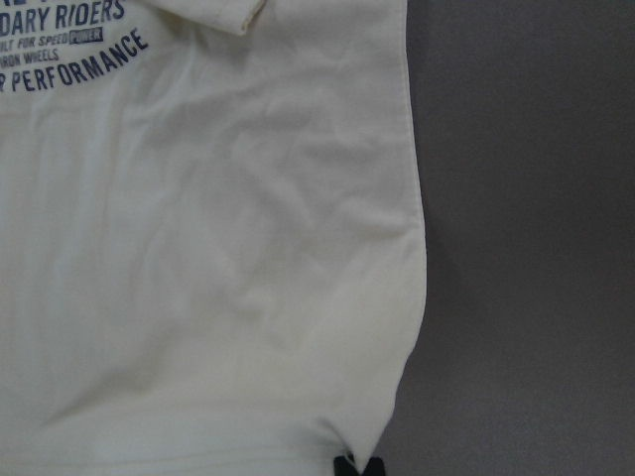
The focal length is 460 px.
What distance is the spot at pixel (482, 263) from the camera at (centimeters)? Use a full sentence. The z-distance from the camera to the spot at pixel (482, 263) is 21.7 centimeters.
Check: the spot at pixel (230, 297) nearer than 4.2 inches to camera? no
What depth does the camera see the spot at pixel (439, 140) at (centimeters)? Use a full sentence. The range from the camera to the spot at pixel (439, 140) is 21.4 centimeters.
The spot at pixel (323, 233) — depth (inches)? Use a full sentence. In this image, the depth of the spot at pixel (323, 233) is roughly 8.9 inches.
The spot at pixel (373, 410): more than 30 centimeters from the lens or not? no
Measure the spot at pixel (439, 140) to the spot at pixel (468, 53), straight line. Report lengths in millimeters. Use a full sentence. A straight line from the spot at pixel (439, 140) to the spot at pixel (468, 53) would be 41 millimeters long.
